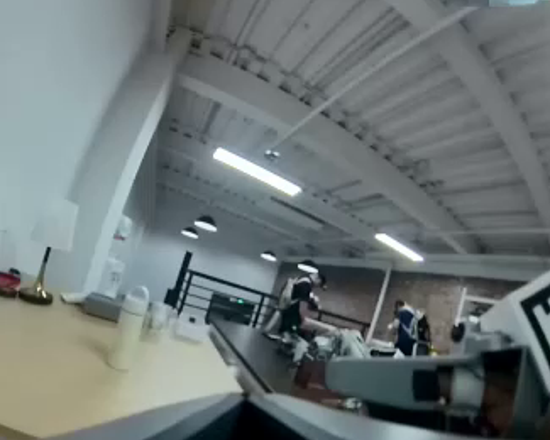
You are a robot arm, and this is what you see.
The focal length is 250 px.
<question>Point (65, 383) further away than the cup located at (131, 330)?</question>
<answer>No</answer>
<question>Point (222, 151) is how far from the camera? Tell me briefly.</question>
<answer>2.81 m, roughly.</answer>
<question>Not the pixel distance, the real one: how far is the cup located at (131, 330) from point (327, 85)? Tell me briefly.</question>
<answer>Estimated: 2.45 m.</answer>
